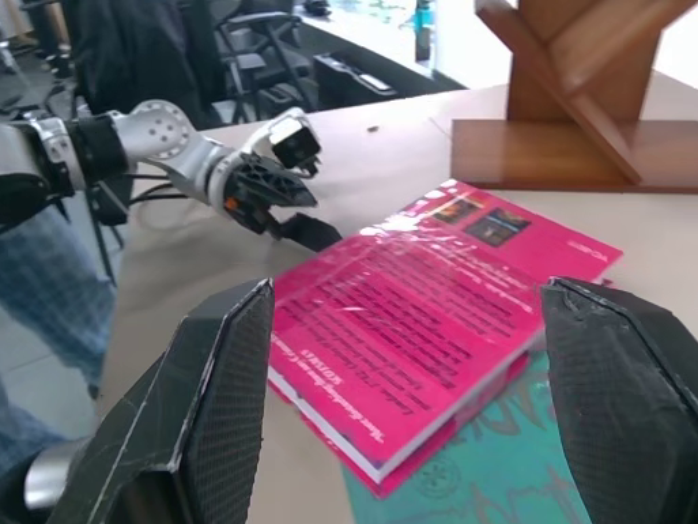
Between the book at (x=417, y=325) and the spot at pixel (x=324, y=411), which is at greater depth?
the book at (x=417, y=325)
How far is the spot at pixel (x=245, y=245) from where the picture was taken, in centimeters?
around 51.7 centimeters
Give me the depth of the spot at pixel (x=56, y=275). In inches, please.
around 36.1 inches
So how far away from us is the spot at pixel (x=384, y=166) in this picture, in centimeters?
around 61.9 centimeters
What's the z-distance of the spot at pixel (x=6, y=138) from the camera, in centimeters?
around 41.5 centimeters
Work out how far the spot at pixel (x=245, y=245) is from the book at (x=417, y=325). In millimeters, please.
around 240 millimeters
